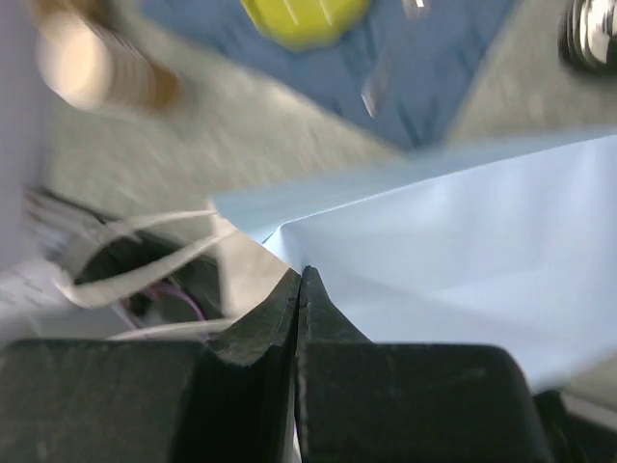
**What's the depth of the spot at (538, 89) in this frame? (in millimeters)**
402mm.

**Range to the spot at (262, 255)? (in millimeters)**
546mm.

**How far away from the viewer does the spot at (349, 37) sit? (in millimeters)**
465mm.

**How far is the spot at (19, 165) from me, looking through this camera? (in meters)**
0.692m.

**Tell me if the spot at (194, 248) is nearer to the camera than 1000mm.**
Yep.

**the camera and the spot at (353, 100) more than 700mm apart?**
Nope.

